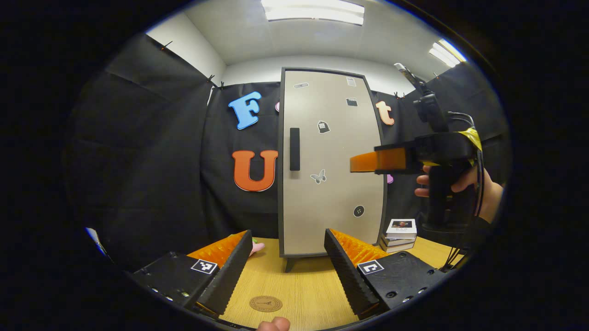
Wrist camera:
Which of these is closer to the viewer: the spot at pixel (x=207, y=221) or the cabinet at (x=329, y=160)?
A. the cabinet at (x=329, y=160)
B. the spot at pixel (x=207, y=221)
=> A
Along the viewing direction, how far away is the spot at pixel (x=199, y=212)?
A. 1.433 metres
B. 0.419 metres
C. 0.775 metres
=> C
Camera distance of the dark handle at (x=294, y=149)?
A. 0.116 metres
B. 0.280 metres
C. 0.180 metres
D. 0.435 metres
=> D
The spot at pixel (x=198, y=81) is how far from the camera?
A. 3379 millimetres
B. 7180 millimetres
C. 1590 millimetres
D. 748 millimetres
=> D
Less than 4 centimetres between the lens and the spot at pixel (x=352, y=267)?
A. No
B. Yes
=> A
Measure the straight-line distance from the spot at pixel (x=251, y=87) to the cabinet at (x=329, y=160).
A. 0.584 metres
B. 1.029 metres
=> B
